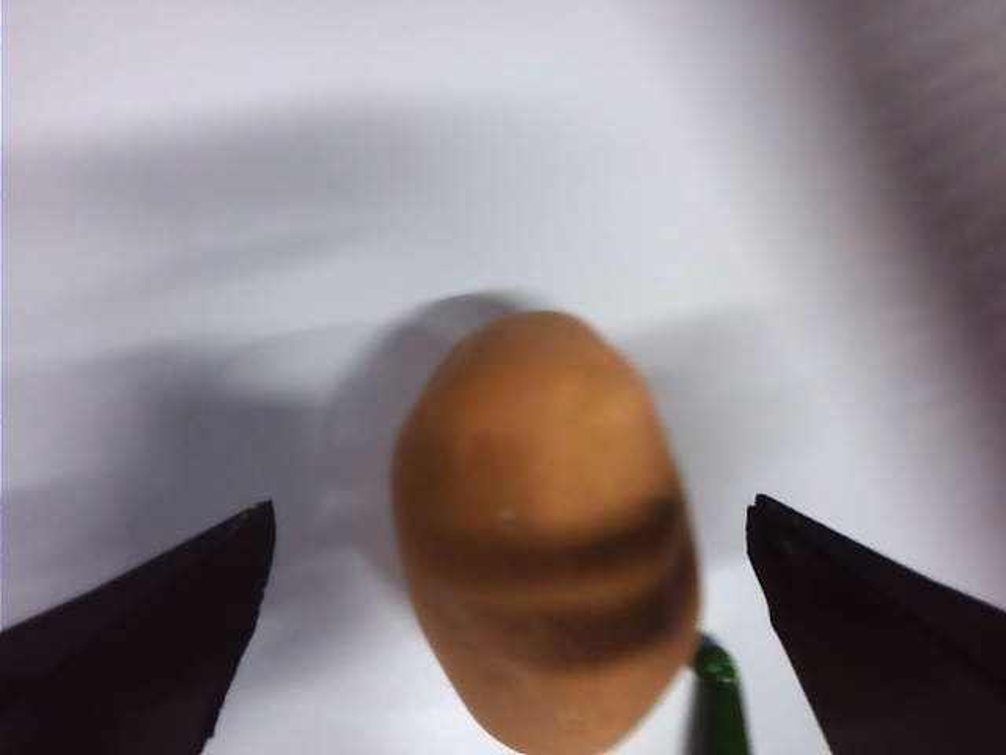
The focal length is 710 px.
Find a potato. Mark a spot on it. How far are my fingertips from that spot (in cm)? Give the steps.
Where the fingertips would meet: at (514, 522), depth ≈ 13.3 cm
Potato: at (543, 534), depth ≈ 12.9 cm
Ahead = object depth - fingertip depth = 12.9 - 13.3 = -0.4 cm
Right of the fingertips ≈ 0.5 cm
Down from the fingertips ≈ 0.1 cm
Straight-line distance = sqrt(ahead^2 + right^2 + down^2) = sqrt((-0.4)^2 + 0.5^2 + 0.1^2) = 0.6 cm
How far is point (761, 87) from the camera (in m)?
0.229
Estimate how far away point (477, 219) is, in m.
0.209
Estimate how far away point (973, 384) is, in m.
0.222
